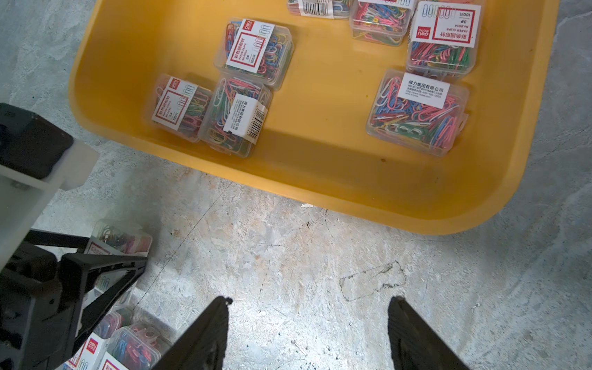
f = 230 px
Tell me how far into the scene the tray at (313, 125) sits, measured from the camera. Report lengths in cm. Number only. 23.0
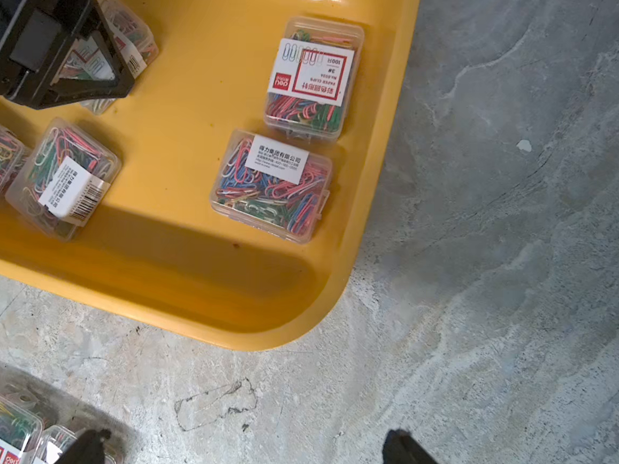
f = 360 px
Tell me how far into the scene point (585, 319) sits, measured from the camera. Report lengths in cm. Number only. 25.0
